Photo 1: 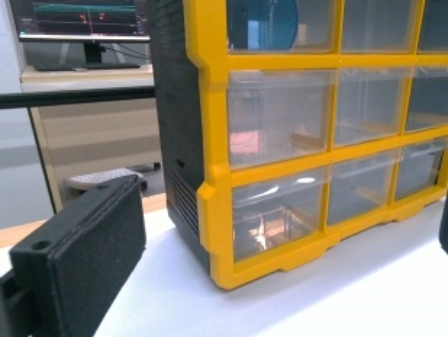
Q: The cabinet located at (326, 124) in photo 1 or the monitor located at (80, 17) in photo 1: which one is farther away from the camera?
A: the monitor
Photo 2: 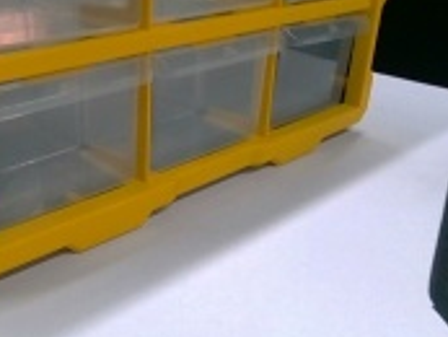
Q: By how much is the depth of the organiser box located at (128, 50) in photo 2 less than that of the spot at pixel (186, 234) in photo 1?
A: 5.4 cm
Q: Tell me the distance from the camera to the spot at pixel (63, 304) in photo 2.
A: 27.4 cm
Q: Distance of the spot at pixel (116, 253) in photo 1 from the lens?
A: 8.2 cm
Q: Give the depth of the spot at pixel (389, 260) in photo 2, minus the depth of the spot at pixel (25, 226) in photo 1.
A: -12.4 cm
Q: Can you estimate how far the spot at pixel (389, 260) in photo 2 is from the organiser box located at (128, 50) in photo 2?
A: 19.1 cm
